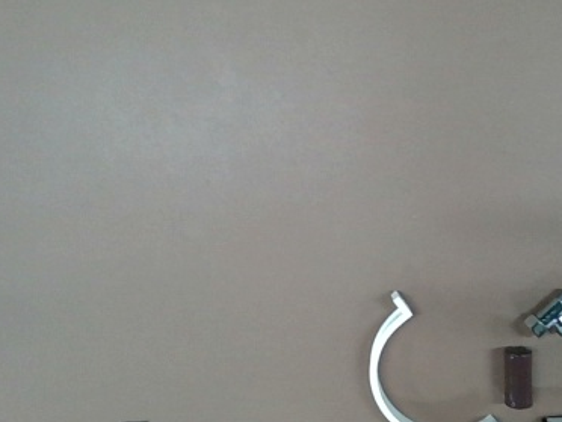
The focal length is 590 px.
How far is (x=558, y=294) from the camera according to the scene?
0.588m

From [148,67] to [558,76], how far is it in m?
0.424

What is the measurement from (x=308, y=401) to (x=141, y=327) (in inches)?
7.98

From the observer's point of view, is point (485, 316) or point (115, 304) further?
point (115, 304)

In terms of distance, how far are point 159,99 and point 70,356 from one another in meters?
0.303

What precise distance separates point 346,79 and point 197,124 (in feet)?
0.539

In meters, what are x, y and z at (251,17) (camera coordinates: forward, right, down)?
(0.619, -0.028, -0.198)

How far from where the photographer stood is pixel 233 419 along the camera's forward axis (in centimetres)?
66.0

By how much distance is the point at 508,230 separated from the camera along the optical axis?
1.942 feet

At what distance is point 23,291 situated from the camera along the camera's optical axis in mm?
687

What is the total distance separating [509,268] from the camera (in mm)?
595

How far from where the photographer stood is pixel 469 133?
0.591 meters

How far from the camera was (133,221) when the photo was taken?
2.161 ft

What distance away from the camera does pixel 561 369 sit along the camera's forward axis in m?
0.594

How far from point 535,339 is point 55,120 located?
1.857 feet

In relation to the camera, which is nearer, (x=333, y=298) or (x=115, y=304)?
(x=333, y=298)

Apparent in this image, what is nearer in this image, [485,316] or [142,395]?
[485,316]

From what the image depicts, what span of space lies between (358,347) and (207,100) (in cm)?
30.8

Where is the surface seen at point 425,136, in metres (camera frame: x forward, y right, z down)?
(0.599, 0.151, -0.077)

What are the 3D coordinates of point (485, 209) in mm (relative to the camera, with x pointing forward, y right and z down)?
(594, 215, -2)

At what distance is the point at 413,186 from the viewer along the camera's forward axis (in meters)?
0.605
